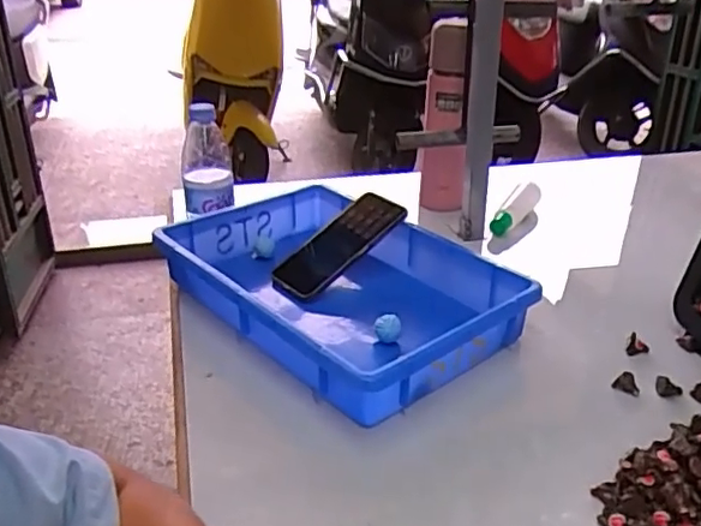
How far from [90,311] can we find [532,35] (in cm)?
180.7

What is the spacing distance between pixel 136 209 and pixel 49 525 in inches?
94.64

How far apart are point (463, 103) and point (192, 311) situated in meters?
0.429

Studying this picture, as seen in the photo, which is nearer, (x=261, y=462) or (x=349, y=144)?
(x=261, y=462)

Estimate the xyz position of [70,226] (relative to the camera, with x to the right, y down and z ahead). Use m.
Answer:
(-0.987, -0.129, 2.472)

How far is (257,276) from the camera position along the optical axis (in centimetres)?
78.1

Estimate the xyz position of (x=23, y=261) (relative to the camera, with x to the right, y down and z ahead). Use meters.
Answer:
(-0.953, -0.005, 2.054)

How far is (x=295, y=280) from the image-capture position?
76.1 centimetres

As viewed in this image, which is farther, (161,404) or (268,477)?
(161,404)

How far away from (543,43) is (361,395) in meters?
2.294

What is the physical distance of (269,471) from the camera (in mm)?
533

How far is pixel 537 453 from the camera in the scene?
0.562 meters

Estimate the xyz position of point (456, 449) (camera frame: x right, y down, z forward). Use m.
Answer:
(0.089, 0.156, 0.571)

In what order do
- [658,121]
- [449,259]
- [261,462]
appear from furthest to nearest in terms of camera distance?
[658,121], [449,259], [261,462]

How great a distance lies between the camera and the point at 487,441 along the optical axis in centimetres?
58.0

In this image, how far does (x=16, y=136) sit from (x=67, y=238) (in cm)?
69.1

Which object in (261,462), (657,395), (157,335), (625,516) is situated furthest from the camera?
(157,335)

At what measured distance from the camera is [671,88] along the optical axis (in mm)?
2447

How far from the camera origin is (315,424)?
0.588 metres

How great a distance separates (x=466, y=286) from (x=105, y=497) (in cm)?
44.5

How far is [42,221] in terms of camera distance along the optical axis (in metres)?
2.131

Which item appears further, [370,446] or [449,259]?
[449,259]

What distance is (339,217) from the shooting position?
83.8cm
